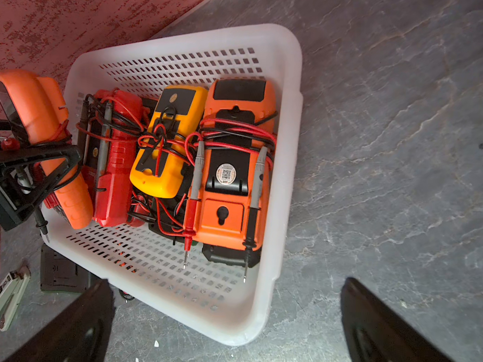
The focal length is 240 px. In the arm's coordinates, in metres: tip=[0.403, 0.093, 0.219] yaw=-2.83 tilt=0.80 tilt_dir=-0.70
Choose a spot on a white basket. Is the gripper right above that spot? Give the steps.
White basket: at (283, 171)
Spot straight below the gripper: (309, 238)
Error right in the picture ≈ 0.001 m
Error up in the picture ≈ 0.059 m
Picture right, in the arm's axes = (cos(yaw), sin(yaw)) = (cos(-2.83), sin(-2.83)) = (-0.952, -0.307)
Picture up, in the arm's axes = (-sin(yaw), cos(yaw)) = (0.307, -0.952)
Move = error right × picture right + error up × picture up = 0.001 × (-0.952, -0.307) + 0.059 × (0.307, -0.952) = (0.017, -0.056) m
Goal = tip + move = (0.403, 0.093) + (0.017, -0.056) = (0.420, 0.037) m
Length of the move = √(0.017² + (-0.056)²) = 0.059 m
Lined up (within 0.02 m)? 0.059 ≥ 0.02, so no
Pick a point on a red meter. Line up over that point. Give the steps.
Red meter: at (112, 171)
Spot straight below the gripper: (309, 238)
Error right in the picture ≈ -0.221 m
Error up in the picture ≈ 0.074 m
Picture right, in the arm's axes = (cos(yaw), sin(yaw)) = (cos(-2.83), sin(-2.83)) = (-0.952, -0.307)
Picture up, in the arm's axes = (-sin(yaw), cos(yaw)) = (0.307, -0.952)
Move = error right × picture right + error up × picture up = -0.221 × (-0.952, -0.307) + 0.074 × (0.307, -0.952) = (0.233, -0.003) m
Goal = tip + move = (0.403, 0.093) + (0.233, -0.003) = (0.636, 0.090) m
Length of the move = √(0.233² + (-0.003)²) = 0.233 m
Lined up already (within 0.02 m)? 0.233 ≥ 0.02, so no
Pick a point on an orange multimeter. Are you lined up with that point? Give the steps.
Orange multimeter: at (37, 100)
Spot straight below the gripper: (309, 238)
Error right in the picture ≈ -0.225 m
Error up in the picture ≈ 0.131 m
Picture right, in the arm's axes = (cos(yaw), sin(yaw)) = (cos(-2.83), sin(-2.83)) = (-0.952, -0.307)
Picture up, in the arm's axes = (-sin(yaw), cos(yaw)) = (0.307, -0.952)
Move = error right × picture right + error up × picture up = -0.225 × (-0.952, -0.307) + 0.131 × (0.307, -0.952) = (0.254, -0.056) m
Goal = tip + move = (0.403, 0.093) + (0.254, -0.056) = (0.657, 0.037) m
Length of the move = √(0.254² + (-0.056)²) = 0.260 m
Lined up (within 0.02 m)? 0.260 ≥ 0.02, so no
